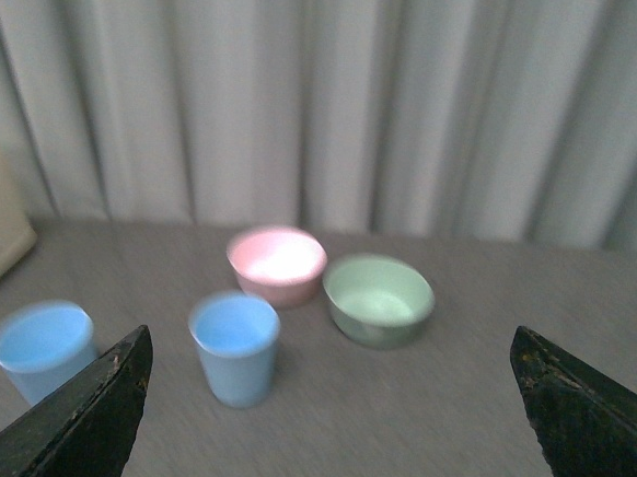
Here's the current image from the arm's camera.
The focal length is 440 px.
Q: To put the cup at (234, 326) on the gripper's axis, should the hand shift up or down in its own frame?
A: down
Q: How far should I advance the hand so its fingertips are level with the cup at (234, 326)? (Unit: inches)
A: 10 in
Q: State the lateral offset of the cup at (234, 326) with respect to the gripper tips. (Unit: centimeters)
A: left by 6 cm
